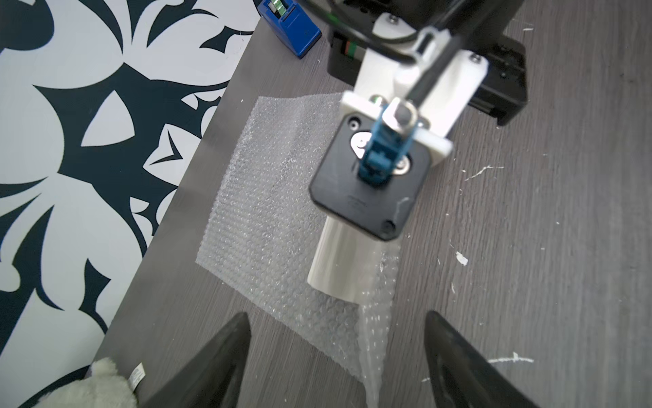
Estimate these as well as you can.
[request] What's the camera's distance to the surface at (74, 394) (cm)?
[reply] 31.3 cm
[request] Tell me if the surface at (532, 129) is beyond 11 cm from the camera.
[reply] Yes
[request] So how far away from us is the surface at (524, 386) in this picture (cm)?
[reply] 15.1 cm
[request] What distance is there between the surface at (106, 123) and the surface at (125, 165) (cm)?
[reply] 8.2 cm
